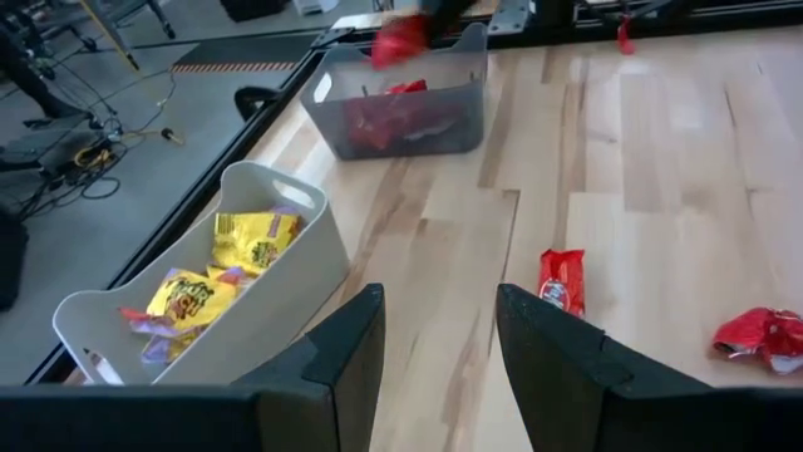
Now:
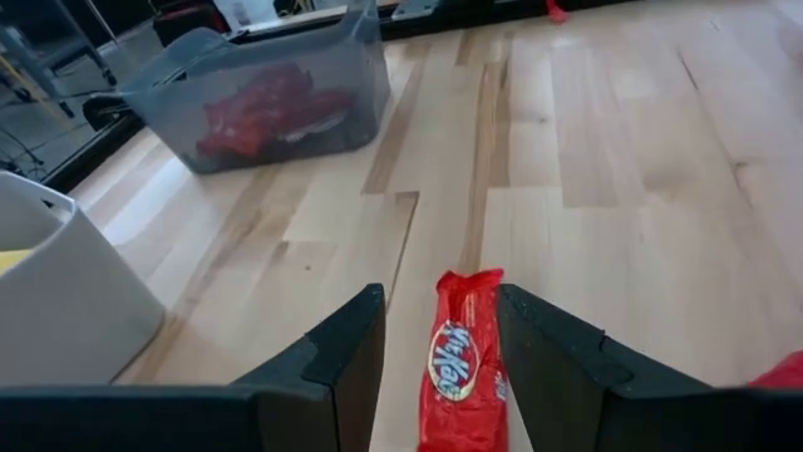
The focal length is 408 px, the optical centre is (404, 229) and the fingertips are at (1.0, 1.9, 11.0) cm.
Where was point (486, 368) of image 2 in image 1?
[574, 307]
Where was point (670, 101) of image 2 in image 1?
[713, 134]
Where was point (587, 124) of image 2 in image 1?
[646, 147]
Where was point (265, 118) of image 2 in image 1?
[396, 120]
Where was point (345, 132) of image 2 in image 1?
[461, 138]
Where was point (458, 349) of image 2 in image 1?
[557, 295]
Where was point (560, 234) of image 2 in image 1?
[621, 230]
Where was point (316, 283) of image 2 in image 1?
[453, 250]
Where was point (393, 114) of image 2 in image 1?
[493, 123]
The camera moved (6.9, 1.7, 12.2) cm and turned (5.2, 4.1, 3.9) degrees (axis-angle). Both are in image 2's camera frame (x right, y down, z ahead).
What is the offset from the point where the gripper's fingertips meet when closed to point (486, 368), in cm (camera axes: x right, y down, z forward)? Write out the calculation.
Same point in image 1: (574, 307)
Lens distortion: small
Without the rotation = (574, 307) rotated by (-5.2, -4.1, -3.9) degrees = (550, 333)
Shift in x = 550 - 486 = 64 px
Pixels from centre = 550 - 404 = 146 px
Depth = (focal length × move right - pixels from centre × move ahead) / shift = (408 × 6.9 - 146 × 12.2) / 64 = (2815.2 - 1781.2) / 64 = 1034 / 64 = 16.2 cm
Right of the camera = (x - centre x) × depth / focal length = (486 - 404) × 16.2 / 408 = 3.3 cm
Down from the camera = (y - centre y) × depth / focal length = (368 - 229) × 16.2 / 408 = 5.5 cm
Offset = (right, down, depth) - fingertips = (3.3, 5.5, 16.2) - (1.0, 1.9, 11.0) = (2.3, 3.6, 5.2) cm
Would closing now pinch that exact spot? no
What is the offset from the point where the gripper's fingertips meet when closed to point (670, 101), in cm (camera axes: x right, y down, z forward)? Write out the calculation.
Same point in image 1: (713, 134)
Lens distortion: small
Without the rotation = (713, 134) rotated by (-5.2, -4.1, -3.9) degrees = (659, 158)
Shift in y = 158 - 101 = 57 px
Pixels from centre = 158 - 229 = -71 px
Depth = (focal length × move down - pixels from centre × move ahead) / shift = (408 × 1.7 - (-71) × 12.2) / 57 = (693.6 - (-866.2)) / 57 = 1559.8 / 57 = 27.4 cm
Right of the camera ≈ 18.1 cm
Down from the camera ≈ -8.8 cm
Offset = (right, down, depth) - fingertips = (18.1, -8.8, 27.4) - (1.0, 1.9, 11.0) = (17.1, -10.7, 16.4) cm
Would closing now pinch that exact spot? no
